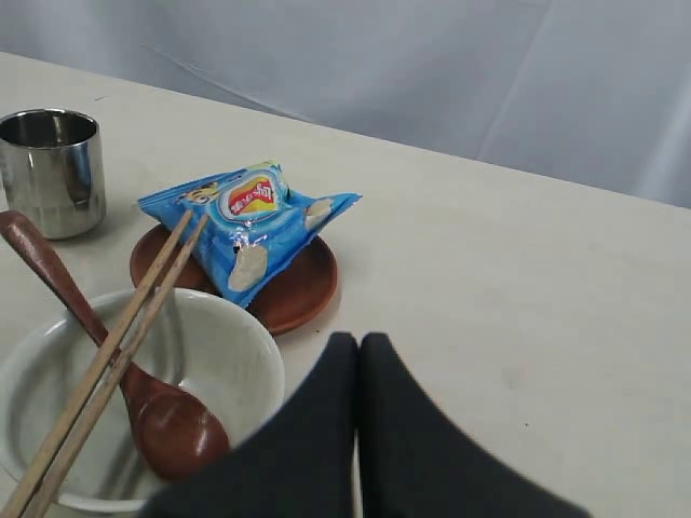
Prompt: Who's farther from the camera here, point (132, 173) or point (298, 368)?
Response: point (132, 173)

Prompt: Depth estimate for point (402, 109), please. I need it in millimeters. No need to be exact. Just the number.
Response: 900

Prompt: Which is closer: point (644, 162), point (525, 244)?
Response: point (525, 244)

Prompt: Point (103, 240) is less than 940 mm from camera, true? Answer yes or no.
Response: yes

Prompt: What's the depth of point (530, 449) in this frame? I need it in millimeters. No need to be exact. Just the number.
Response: 334

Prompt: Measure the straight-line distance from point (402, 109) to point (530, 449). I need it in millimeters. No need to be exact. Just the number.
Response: 665

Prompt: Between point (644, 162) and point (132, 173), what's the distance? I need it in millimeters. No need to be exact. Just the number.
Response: 755

